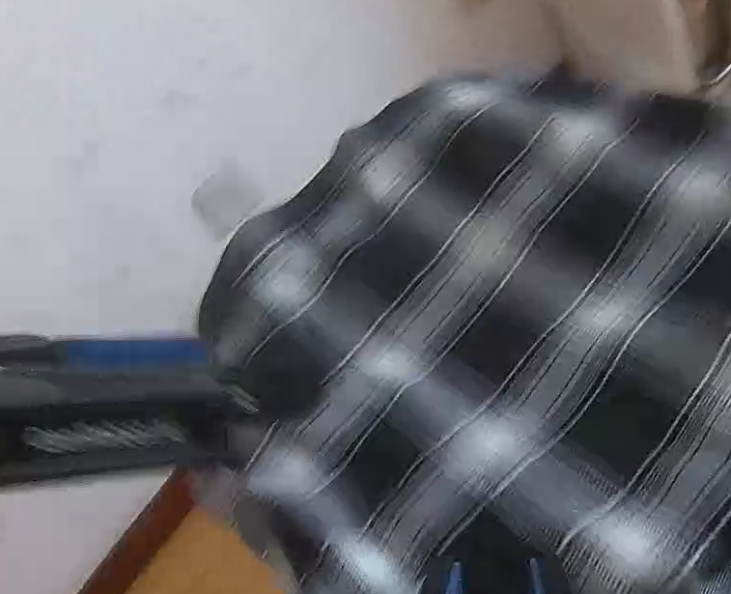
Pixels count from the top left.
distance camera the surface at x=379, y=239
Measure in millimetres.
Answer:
Close to 282 mm.
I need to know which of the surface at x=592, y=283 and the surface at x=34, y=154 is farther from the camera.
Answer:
The surface at x=34, y=154 lies farther out.
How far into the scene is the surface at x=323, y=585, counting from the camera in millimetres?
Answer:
Approximately 209 mm.
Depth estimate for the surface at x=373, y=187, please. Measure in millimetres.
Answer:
It's about 295 mm away.
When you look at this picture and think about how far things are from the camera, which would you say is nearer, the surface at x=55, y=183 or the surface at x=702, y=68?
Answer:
Should be the surface at x=55, y=183.
